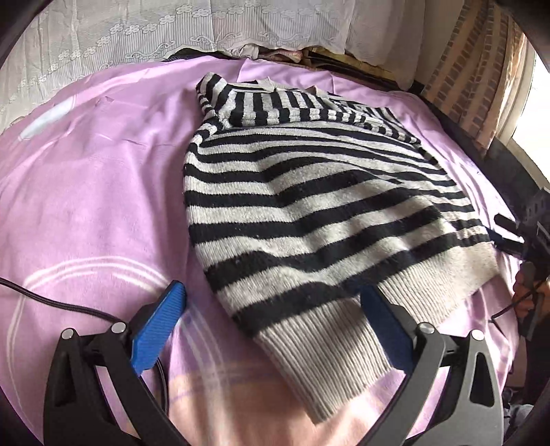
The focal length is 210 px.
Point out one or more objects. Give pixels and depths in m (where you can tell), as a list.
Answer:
- small black-and-grey striped knit sweater (309, 205): 0.154 m
- white lace cover (171, 31)
- black cable (51, 302)
- purple blanket (86, 205)

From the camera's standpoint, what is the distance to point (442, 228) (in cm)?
14.2

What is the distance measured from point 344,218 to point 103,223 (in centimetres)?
17.4

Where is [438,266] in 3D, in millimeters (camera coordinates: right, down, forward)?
(130, 33, 128)

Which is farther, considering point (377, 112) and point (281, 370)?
point (377, 112)

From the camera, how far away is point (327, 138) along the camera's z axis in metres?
0.229

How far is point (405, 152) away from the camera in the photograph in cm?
28.1

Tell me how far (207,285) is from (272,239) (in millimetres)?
48

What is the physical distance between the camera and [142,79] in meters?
0.326

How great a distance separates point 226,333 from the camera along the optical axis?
98mm

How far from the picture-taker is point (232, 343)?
9.5 cm

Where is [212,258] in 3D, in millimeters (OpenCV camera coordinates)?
(-34, 19, 113)

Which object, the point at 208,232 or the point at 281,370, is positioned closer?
the point at 281,370

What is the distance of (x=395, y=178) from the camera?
21.0 cm

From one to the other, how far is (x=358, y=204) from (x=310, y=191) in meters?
0.040

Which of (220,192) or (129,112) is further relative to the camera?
(129,112)

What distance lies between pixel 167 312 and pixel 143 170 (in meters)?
0.125

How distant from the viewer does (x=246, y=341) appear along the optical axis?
0.317 ft
